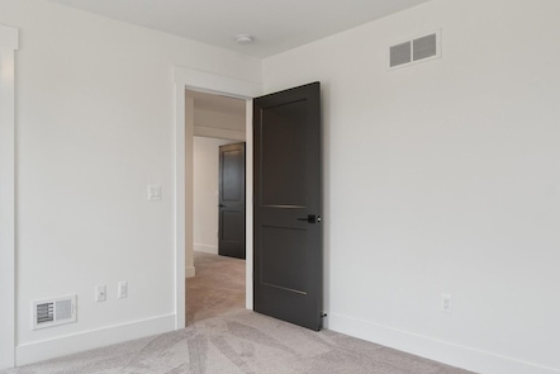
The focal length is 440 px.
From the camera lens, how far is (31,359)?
2.85 metres

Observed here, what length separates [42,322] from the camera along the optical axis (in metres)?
2.93

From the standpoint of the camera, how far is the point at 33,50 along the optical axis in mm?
2949

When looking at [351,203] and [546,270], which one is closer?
[546,270]

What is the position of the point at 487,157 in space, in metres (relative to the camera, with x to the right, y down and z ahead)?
(1.33, -0.18, 2.99)

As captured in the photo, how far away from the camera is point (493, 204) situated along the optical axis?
9.70 feet

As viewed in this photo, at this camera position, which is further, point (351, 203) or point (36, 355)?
point (351, 203)

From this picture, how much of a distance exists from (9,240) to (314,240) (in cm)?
233

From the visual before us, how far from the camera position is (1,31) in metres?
2.80

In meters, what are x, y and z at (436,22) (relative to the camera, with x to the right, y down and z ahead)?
(1.09, -1.15, 3.26)

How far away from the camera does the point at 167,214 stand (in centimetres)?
368

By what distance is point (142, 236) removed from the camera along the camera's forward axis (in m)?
3.51

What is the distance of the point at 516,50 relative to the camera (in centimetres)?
290

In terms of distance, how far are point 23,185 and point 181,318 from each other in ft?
5.57

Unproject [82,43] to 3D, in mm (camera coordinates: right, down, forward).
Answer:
(-1474, -1068, 3201)

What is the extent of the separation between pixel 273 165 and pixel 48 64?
2.07m

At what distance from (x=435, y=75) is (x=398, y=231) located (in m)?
1.15

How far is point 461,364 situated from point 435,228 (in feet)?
3.02

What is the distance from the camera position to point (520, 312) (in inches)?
112

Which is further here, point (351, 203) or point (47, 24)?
point (351, 203)

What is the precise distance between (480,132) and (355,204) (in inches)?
43.0
